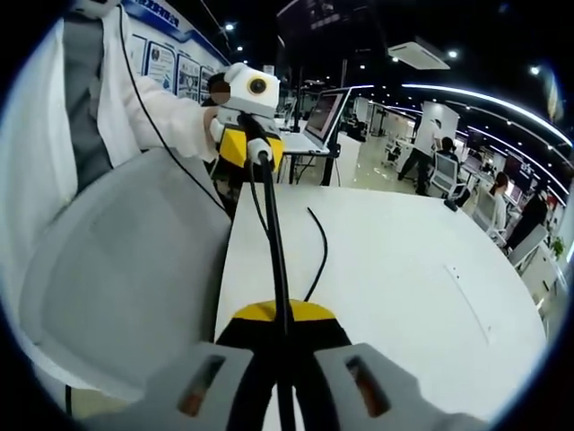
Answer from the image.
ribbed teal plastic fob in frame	no
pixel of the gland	x=261, y=153
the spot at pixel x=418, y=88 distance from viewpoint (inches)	124.7
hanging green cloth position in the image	not in frame
